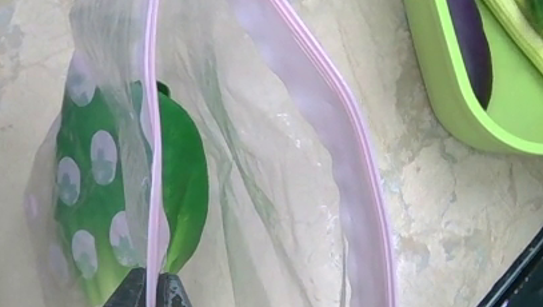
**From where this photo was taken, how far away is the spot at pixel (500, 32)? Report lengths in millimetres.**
~541 millimetres

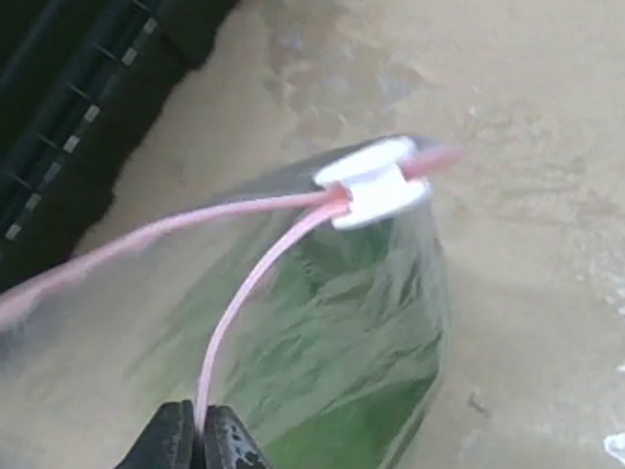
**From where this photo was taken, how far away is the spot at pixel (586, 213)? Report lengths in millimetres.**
~446 millimetres

